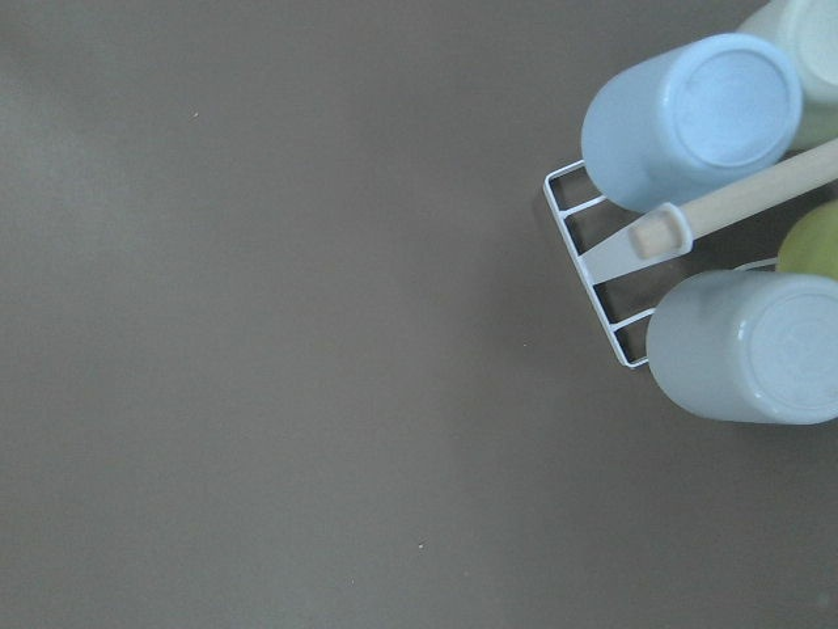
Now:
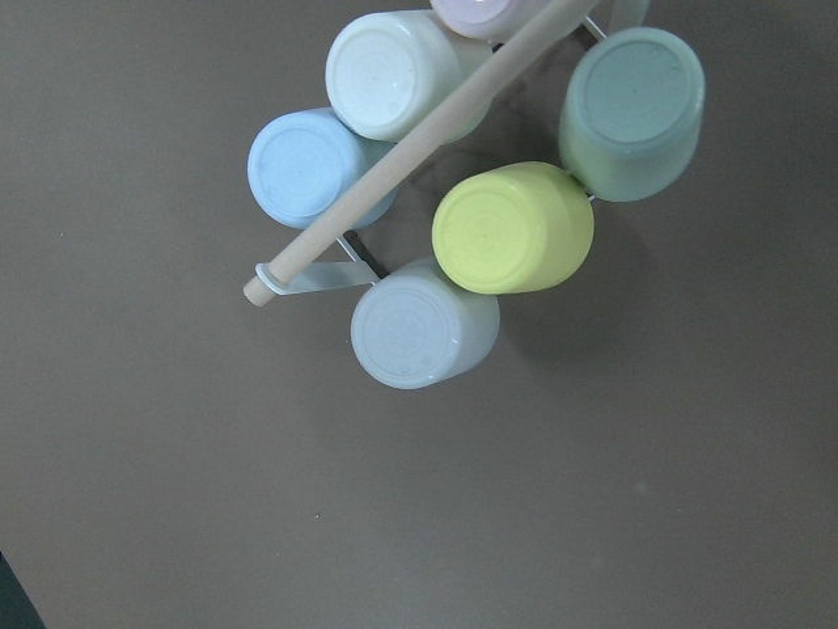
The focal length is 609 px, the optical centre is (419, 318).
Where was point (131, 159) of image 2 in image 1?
[324, 47]
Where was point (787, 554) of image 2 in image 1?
out of view
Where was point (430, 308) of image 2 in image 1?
out of view
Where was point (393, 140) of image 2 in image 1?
[836, 114]
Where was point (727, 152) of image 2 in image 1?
out of view
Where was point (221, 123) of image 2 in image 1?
[454, 46]
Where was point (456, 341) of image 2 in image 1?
out of view
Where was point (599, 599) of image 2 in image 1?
out of view
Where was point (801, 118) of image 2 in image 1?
out of view
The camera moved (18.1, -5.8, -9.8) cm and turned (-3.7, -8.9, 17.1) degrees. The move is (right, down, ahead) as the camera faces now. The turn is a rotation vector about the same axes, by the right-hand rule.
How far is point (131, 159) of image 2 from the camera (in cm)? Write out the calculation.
In image 1: (324, 47)
Lens distortion: small
Without the rotation = (324, 47) rotated by (3.7, 8.9, -17.1) degrees = (335, 32)
Parallax in x = 335 - 131 = 204 px
Pixels from centre = 335 - 419 = -84 px
Depth = (focal length * move right - pixels from centre * move ahead) / parallax = (609 * 18.1 - (-84) * (-9.8)) / 204 = (11022.9 - 823.2) / 204 = 10199.7 / 204 = 50.0 cm
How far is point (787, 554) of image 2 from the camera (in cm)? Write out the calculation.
In image 1: out of view, so can't triangulate
Depth by eye: about 41.4 cm
